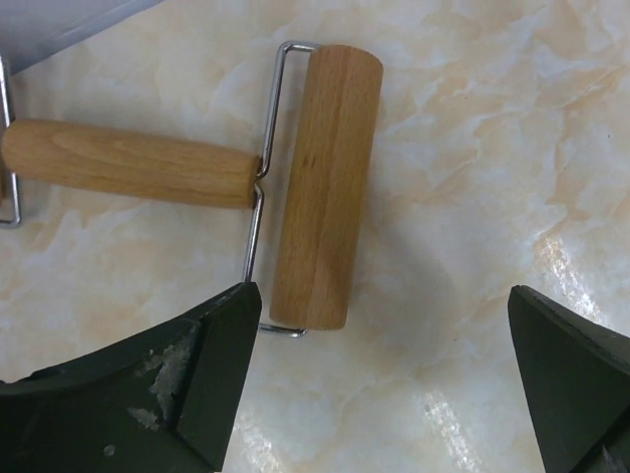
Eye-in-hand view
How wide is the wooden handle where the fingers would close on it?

2.4 centimeters

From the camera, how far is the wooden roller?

16.1 centimeters

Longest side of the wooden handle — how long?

9.2 centimeters

